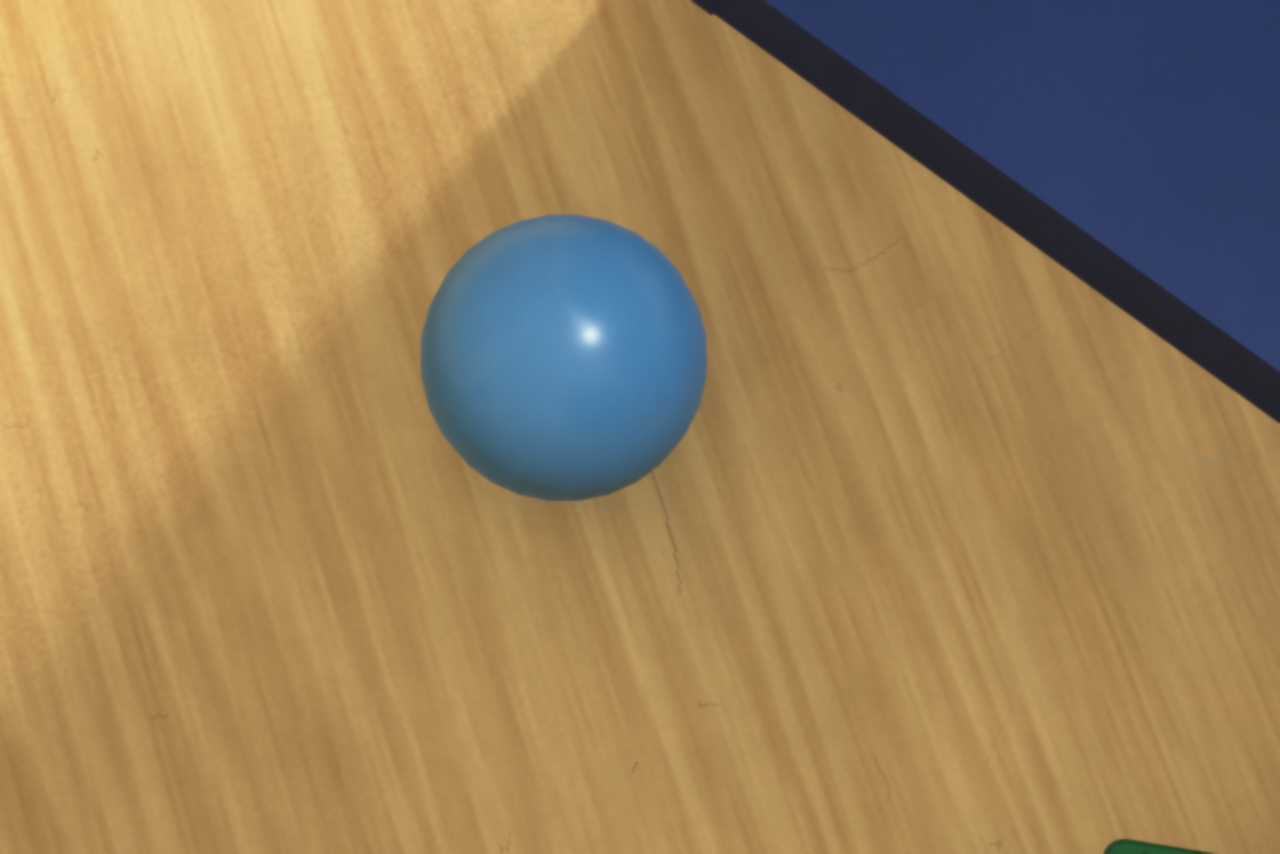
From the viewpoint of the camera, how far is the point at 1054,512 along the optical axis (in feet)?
2.001

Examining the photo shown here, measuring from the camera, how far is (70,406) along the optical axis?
2.022 feet

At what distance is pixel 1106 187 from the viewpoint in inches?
24.23

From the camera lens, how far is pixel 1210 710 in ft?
1.959

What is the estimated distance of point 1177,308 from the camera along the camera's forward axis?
2.003ft

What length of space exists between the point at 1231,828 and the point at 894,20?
0.137 meters

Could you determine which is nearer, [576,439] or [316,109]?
[576,439]

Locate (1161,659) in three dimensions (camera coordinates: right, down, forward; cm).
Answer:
(7.8, 3.5, 60.0)

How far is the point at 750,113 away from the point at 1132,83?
61mm

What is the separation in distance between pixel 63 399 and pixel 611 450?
0.302 feet

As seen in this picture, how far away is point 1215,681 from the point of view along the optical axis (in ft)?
1.965

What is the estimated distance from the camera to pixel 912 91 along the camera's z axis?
0.622m

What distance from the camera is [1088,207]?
61.4 cm

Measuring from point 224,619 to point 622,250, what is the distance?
0.272 ft

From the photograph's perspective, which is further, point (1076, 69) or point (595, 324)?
point (1076, 69)

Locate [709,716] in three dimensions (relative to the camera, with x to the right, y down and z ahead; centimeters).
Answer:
(1.0, 4.3, 59.6)
